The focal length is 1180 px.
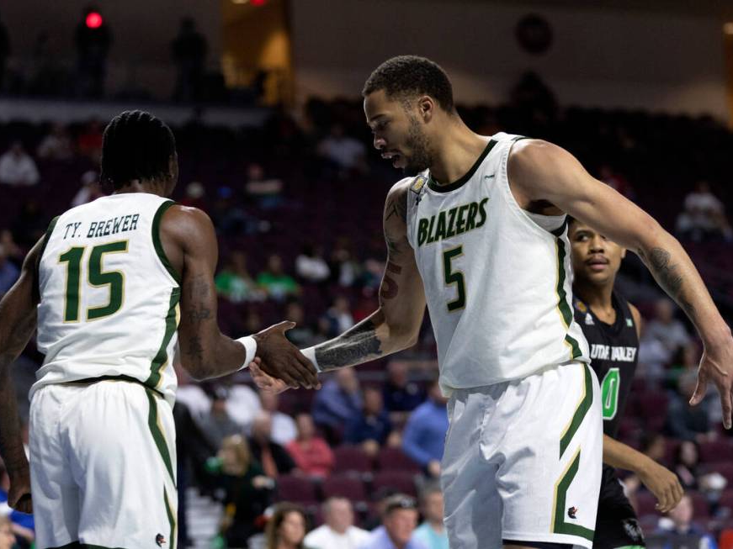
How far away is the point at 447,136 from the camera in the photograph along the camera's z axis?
4414mm

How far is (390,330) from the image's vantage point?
5.06 meters

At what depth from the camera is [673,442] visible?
535 inches

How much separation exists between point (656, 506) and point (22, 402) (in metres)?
9.08

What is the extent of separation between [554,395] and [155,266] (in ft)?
4.74

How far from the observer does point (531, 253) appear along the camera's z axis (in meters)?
4.17

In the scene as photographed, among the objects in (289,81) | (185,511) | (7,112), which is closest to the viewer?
(185,511)

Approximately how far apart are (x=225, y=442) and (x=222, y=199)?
7817 millimetres

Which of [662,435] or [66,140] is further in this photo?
[66,140]

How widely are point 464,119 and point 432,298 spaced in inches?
778

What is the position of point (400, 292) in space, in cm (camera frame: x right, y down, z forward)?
(14, 8, 502)

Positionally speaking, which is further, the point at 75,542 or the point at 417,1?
the point at 417,1

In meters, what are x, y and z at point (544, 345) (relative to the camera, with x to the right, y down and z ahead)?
(0.62, 0.25, 4.12)

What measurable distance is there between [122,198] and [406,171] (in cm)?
111

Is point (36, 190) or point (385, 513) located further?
point (36, 190)

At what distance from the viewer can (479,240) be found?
419cm

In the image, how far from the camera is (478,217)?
4.21 meters

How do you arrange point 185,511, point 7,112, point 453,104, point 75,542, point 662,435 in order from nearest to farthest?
point 75,542, point 453,104, point 185,511, point 662,435, point 7,112

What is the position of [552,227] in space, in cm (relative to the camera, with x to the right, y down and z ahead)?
(67, -17, 424)

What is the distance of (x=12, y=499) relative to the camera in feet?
14.3

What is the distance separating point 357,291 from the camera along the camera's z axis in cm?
1603

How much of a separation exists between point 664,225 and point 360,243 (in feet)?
21.6

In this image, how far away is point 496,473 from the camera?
4091 mm
